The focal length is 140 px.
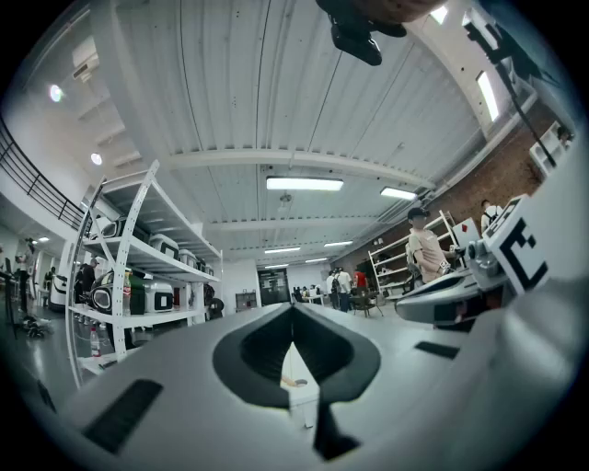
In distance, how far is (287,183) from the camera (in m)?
1.874

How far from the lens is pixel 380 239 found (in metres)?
4.537

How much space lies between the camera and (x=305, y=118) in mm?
1368

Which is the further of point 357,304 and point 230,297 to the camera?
point 230,297

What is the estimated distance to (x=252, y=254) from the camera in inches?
208.42

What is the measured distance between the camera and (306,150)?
1811 millimetres

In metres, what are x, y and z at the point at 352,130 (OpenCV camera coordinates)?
(0.807, -1.456, 1.557)

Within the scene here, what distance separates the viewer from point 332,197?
2.999 meters

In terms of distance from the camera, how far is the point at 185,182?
183.8 centimetres

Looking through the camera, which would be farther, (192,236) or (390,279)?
(390,279)

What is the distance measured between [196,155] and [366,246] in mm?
5941

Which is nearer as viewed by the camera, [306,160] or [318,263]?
[306,160]

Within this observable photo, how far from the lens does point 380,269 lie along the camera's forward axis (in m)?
4.697

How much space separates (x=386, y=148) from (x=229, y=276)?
20.321 ft

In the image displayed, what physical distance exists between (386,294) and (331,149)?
513.1 centimetres

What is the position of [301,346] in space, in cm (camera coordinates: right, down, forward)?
(0.6, 8.6, 9.0)

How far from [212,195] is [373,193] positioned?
352.9 cm
